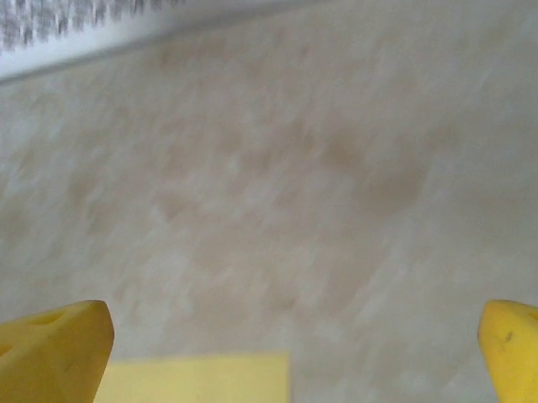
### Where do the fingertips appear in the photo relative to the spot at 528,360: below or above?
Above.

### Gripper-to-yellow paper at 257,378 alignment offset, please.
1.0 inches left; 6.4 inches down.

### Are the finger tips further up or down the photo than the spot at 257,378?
Up.

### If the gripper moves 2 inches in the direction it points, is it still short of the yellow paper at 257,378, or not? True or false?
True.

